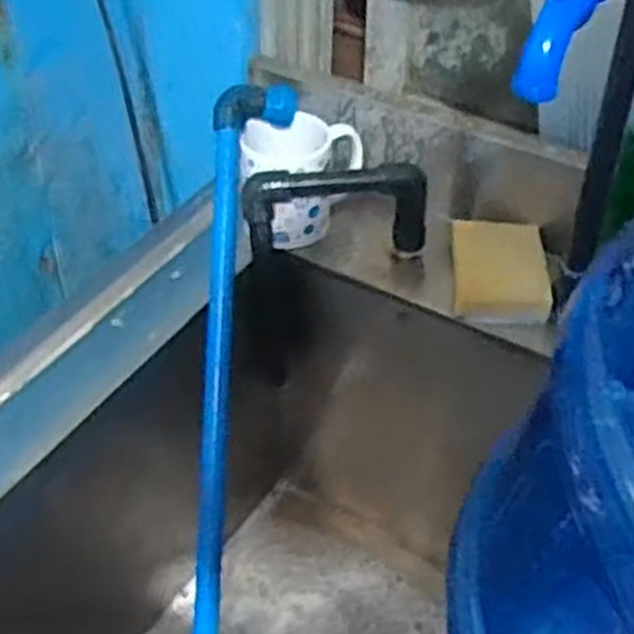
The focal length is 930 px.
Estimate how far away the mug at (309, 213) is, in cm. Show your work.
Edges: (301, 110), (301, 248)
Real span ≈ 12.4 cm
Span in the image = 248 - 110 = 138 px
Depth = focal length × real span / span in the image = 930 × 12.4 / 138 = 83.6 cm
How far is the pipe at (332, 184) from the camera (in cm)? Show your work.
Edges: (242, 211), (426, 211)
Real span ≈ 15.7 cm
Span in the image = 426 - 242 = 184 px
Depth = focal length × real span / span in the image = 930 × 15.7 / 184 = 79.4 cm
